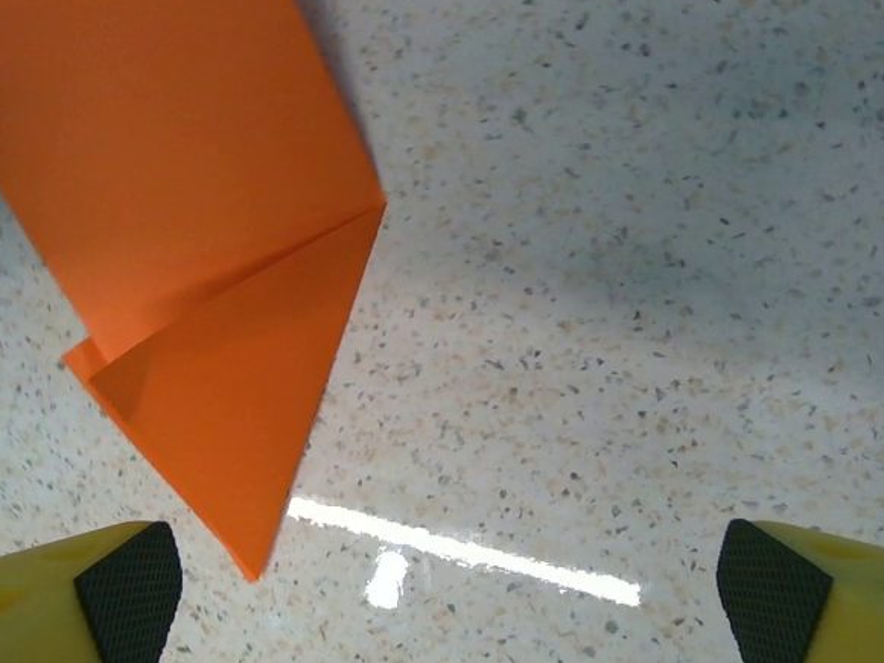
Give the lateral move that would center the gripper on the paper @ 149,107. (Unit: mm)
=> 80 left
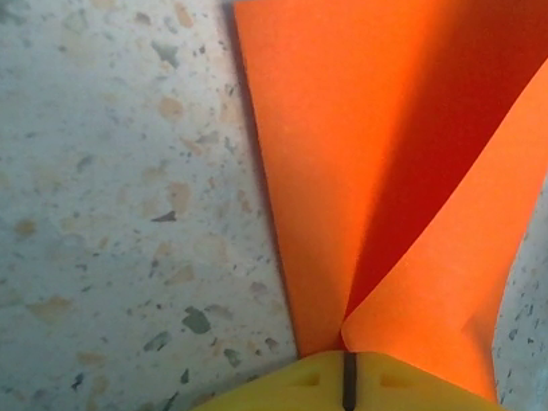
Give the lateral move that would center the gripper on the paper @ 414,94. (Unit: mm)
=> 11 right
